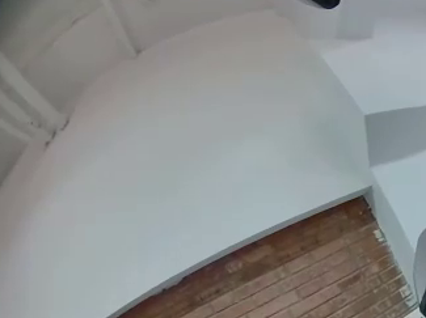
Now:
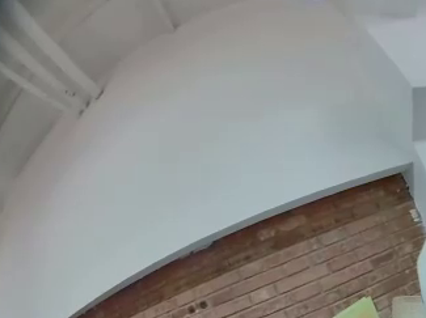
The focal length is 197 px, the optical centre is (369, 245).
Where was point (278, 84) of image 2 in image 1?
[237, 114]
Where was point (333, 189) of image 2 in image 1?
[295, 219]
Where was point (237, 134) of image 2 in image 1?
[198, 168]
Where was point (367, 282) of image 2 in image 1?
[337, 305]
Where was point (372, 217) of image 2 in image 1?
[337, 242]
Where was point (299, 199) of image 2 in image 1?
[262, 232]
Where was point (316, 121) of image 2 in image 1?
[275, 151]
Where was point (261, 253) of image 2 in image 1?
[231, 285]
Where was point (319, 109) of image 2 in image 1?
[277, 138]
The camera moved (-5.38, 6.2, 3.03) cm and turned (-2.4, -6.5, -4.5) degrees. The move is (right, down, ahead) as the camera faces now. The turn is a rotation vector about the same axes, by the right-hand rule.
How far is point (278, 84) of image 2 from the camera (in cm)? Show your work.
Same point in image 1: (237, 114)
Lens distortion: too large to triangulate
Estimated depth ≈ 67.8 cm
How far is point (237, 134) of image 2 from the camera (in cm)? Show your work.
Same point in image 1: (198, 168)
Lens distortion: too large to triangulate
Estimated depth ≈ 63.9 cm
